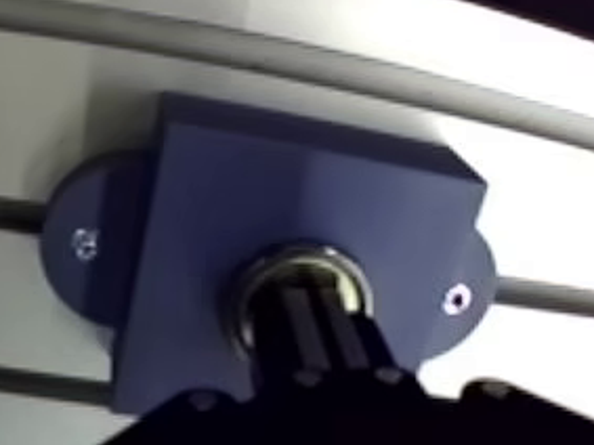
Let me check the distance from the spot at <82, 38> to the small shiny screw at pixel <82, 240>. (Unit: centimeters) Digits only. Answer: 4.7
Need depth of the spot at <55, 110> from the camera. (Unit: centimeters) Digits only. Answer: 18.0
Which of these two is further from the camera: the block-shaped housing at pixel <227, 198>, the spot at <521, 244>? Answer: spot at <521, 244>
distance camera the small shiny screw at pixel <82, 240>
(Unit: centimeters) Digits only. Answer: 18.5
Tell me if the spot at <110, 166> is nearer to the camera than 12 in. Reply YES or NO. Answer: YES
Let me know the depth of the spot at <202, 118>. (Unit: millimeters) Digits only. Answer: 170
